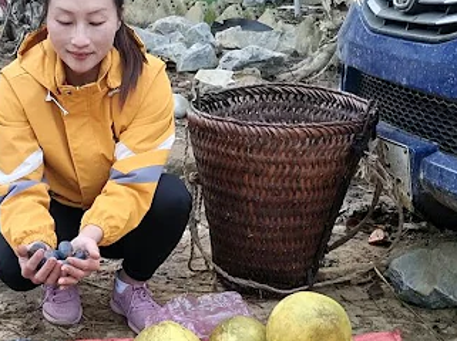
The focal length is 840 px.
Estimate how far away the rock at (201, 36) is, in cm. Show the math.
Edge pixels: (183, 35), (213, 35)
Actual span ~ 28.4 cm
Apparent span = 213 - 183 = 30 px
Depth = focal length * actual span / apparent span = 840 * 28.4 / 30 = 795.2 cm
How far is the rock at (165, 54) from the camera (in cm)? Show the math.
Edge pixels: (148, 48), (187, 48)
Actual span ~ 35.5 cm
Apparent span = 187 - 148 = 39 px
Depth = focal length * actual span / apparent span = 840 * 35.5 / 39 = 764.6 cm
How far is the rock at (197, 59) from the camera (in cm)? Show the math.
Edge pixels: (175, 62), (216, 53)
Actual span ~ 36.3 cm
Apparent span = sqrt((216 - 175)**2 + (62 - 53)**2) = 42 px
Depth = focal length * actual span / apparent span = 840 * 36.3 / 42 = 726.0 cm
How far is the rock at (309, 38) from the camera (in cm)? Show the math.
Edge pixels: (307, 15), (307, 55)
Actual span ~ 35.9 cm
Apparent span = 55 - 15 = 40 px
Depth = focal length * actual span / apparent span = 840 * 35.9 / 40 = 753.9 cm
